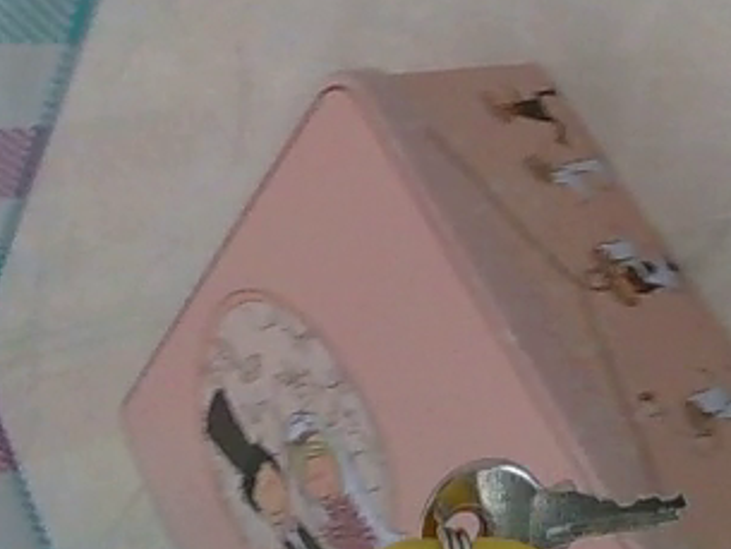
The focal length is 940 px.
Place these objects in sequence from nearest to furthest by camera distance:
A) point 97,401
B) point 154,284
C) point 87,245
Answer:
point 154,284 < point 87,245 < point 97,401

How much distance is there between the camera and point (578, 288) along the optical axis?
0.867ft

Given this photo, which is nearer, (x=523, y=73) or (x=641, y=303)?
(x=641, y=303)

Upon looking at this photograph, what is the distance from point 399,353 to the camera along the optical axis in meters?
0.277

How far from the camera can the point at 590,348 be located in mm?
254

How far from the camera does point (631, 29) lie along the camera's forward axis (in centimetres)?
29.2

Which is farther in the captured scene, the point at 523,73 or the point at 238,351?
the point at 238,351

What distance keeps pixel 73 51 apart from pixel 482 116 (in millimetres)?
439

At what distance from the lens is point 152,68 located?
1.746 feet

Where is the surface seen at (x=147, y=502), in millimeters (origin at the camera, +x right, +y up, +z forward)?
(-146, -153, 655)

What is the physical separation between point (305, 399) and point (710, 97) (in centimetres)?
16.2

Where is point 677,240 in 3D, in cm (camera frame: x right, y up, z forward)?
(10.0, 1.1, 29.5)

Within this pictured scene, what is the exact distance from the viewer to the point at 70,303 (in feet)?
2.256

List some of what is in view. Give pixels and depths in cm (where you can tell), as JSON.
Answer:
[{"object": "thin silvery metal key", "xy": [550, 509]}, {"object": "tin", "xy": [406, 308], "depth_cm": 27.0}]

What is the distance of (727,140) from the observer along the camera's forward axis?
0.897ft

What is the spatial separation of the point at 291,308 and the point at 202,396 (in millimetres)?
81

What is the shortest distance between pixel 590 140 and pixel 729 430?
4.16 inches

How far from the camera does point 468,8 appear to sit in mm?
343
